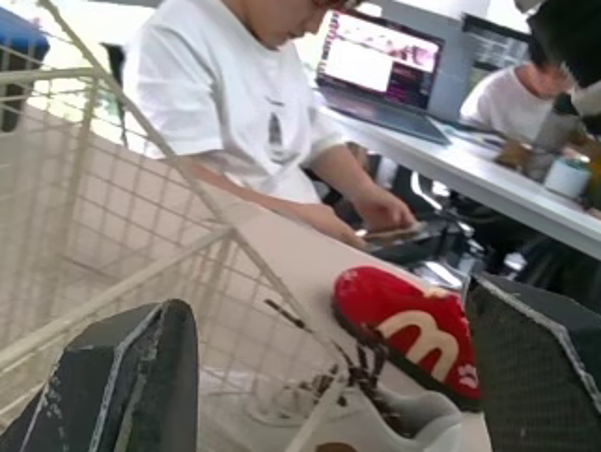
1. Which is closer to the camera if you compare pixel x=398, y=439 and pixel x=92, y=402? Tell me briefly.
Pixel x=92, y=402 is nearer.
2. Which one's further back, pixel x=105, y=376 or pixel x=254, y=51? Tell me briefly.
Pixel x=254, y=51 lies farther out.
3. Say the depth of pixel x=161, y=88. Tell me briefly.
Roughly 103.0 centimeters.
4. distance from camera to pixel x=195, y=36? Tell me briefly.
Pixel x=195, y=36 sits about 105.2 centimeters away.
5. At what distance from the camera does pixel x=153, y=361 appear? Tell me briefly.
Somewhere near 7.5 centimeters.
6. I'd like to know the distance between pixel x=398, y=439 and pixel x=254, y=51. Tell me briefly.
I get 82.3 centimeters.
